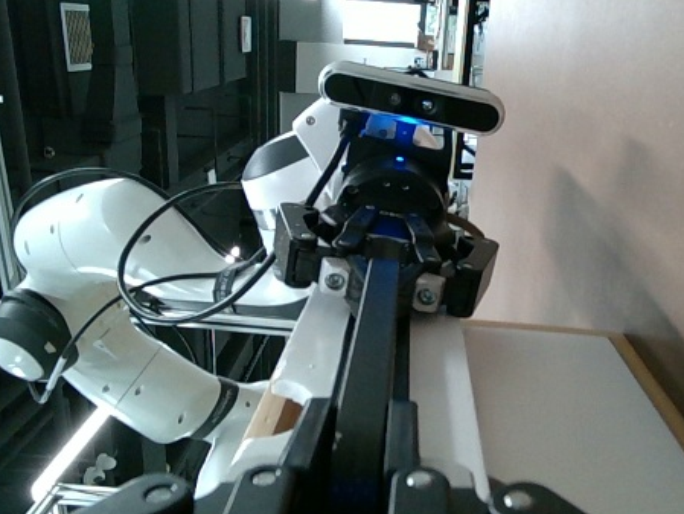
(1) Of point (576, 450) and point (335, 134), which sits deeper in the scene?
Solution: point (335, 134)
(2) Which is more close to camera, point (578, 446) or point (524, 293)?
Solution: point (578, 446)
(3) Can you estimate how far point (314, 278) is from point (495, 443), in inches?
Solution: 4.2
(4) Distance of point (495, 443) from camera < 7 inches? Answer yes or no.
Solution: No.
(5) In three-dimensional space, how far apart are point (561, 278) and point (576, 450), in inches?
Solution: 12.1
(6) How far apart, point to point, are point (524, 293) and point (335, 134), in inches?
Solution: 16.1
